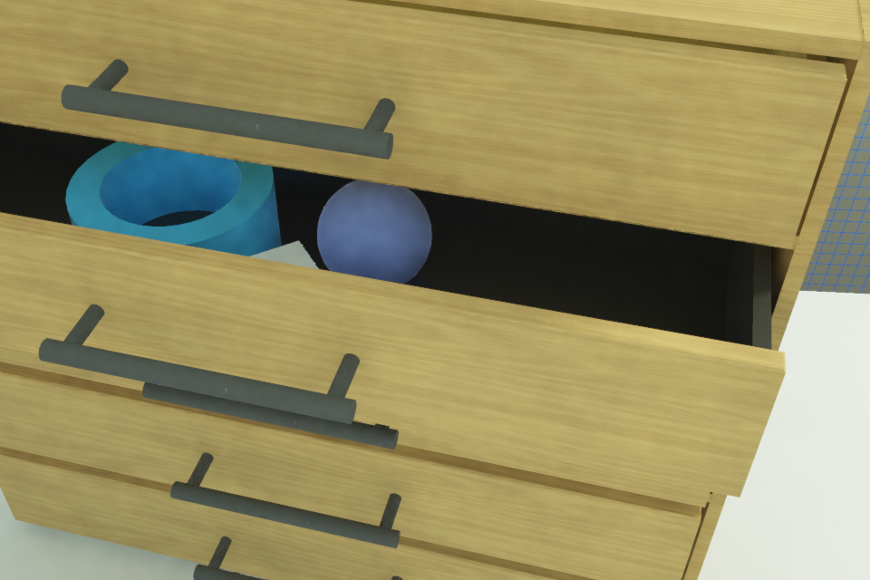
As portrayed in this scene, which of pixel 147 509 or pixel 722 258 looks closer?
pixel 722 258

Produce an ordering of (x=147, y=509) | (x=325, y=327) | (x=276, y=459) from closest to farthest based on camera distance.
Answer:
(x=325, y=327) → (x=276, y=459) → (x=147, y=509)

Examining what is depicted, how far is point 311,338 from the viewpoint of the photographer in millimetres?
452

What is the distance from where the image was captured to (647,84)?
0.399 m

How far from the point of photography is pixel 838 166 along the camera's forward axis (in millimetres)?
415

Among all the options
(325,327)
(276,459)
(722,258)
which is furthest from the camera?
(276,459)

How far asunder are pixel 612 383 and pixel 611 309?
0.123m

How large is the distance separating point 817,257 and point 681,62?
100.0 centimetres

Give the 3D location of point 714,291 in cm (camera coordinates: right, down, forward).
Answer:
(15.6, 0.1, 55.3)

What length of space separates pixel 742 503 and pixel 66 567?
1.762 feet

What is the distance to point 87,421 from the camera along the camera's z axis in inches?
25.98

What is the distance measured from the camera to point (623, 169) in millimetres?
428

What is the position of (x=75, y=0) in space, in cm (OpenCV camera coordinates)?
(-16.0, -12.9, 44.0)

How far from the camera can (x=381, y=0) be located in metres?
0.582

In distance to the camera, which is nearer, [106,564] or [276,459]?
[276,459]

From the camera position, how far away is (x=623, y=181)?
43.2 cm

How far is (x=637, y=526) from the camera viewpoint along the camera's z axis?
0.589 meters

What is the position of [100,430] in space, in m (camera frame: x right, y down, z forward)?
(-0.224, 0.094, 0.663)

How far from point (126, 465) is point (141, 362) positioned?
0.268 meters

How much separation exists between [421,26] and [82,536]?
549 millimetres

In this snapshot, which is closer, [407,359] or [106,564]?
[407,359]

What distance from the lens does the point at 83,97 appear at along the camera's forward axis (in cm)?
43.1

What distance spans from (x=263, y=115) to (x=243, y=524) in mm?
371
